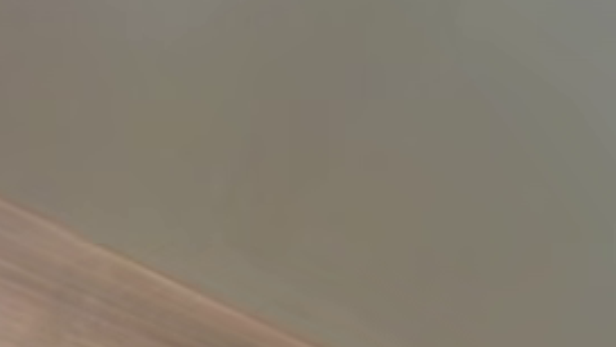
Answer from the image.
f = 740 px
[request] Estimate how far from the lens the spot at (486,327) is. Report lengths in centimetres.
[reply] 65 centimetres
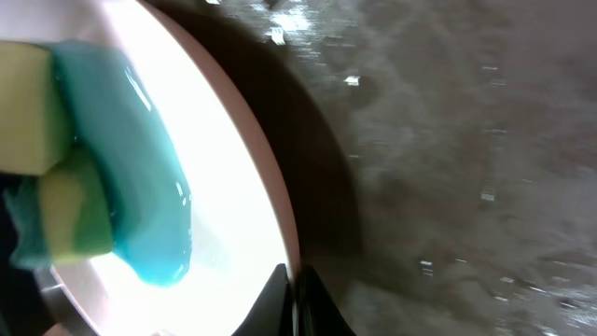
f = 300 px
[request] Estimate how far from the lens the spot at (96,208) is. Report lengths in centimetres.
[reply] 14 centimetres
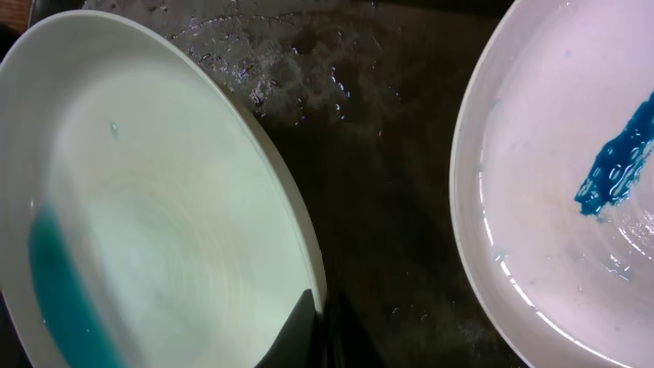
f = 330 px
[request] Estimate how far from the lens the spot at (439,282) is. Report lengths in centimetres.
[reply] 14 centimetres
